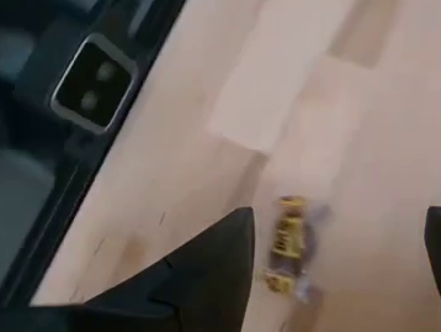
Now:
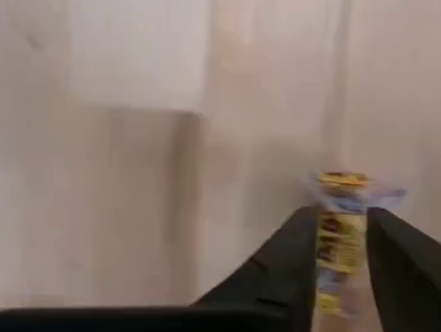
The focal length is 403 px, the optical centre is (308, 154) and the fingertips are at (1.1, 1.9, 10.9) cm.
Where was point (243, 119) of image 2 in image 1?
[289, 162]
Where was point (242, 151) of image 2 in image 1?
[283, 180]
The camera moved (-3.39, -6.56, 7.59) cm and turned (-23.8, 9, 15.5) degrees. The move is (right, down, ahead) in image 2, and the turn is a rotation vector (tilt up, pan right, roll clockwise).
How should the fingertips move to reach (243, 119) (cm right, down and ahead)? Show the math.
Match in image 1: (289, 162)
Lens distortion: small
Without the rotation = (289, 162) rotated by (23.8, -9, -15.5) degrees = (199, 1)
Disparity in y = 1 − 119 = -118 px
Pixels from centre = 1 − 154 = -153 px
Depth = (focal length × move down − pixels from centre × move ahead) / disparity = (403 × (-6.56) − (-153) × 7.59) / (-118) = (-2643.68 − (-1161.27)) / (-118) = -1482.41 / (-118) = 12.6 cm
Right of the camera = (x − centre x) × depth / focal length = (243 − 308) × 12.6 / 403 = -2.0 cm
Down from the camera = (y − centre y) × depth / focal length = (119 − 154) × 12.6 / 403 = -1.1 cm
Offset = (right, down, depth) − fingertips = (-2.0, -1.1, 12.6) − (1.1, 1.9, 10.9) = (-3.1, -3.0, 1.7) cm
Would the fingertips close on that exact spot? no
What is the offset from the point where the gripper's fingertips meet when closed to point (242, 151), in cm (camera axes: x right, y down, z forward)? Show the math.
Match in image 1: (283, 180)
Lens distortion: small
Without the rotation = (283, 180) rotated by (23.8, -9, -15.5) degrees = (199, 23)
Disparity in y = 23 − 151 = -128 px
Pixels from centre = 23 − 154 = -131 px
Depth = (focal length × move down − pixels from centre × move ahead) / disparity = (403 × (-6.56) − (-131) × 7.59) / (-128) = (-2643.68 − (-994.29)) / (-128) = -1649.39 / (-128) = 12.9 cm
Right of the camera = (x − centre x) × depth / focal length = (242 − 308) × 12.9 / 403 = -2.1 cm
Down from the camera = (y − centre y) × depth / focal length = (151 − 154) × 12.9 / 403 = -0.1 cm
Offset = (right, down, depth) − fingertips = (-2.1, -0.1, 12.9) − (1.1, 1.9, 10.9) = (-3.2, -2.0, 2.0) cm
Would the fingertips close on that exact spot? no
